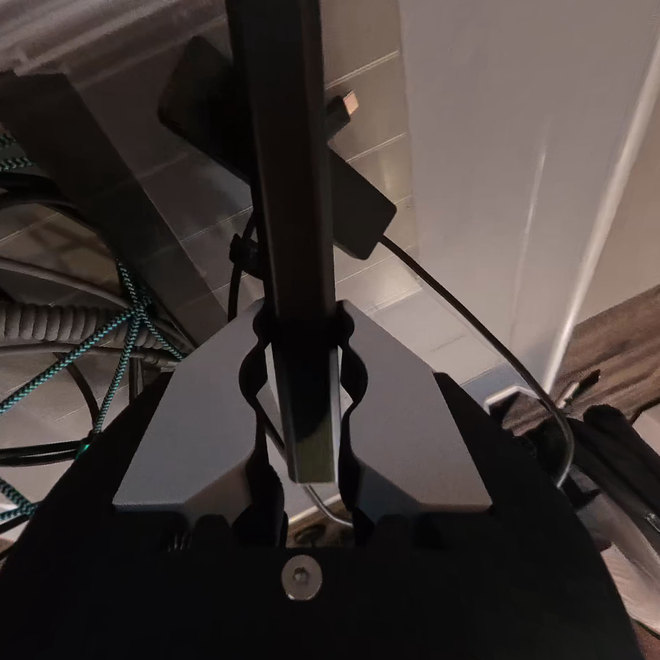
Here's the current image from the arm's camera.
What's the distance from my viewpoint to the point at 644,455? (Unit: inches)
57 in
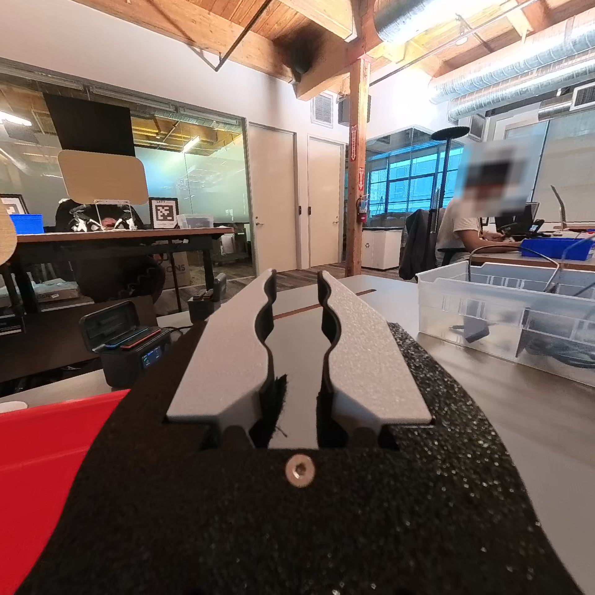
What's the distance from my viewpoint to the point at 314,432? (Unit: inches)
9 in
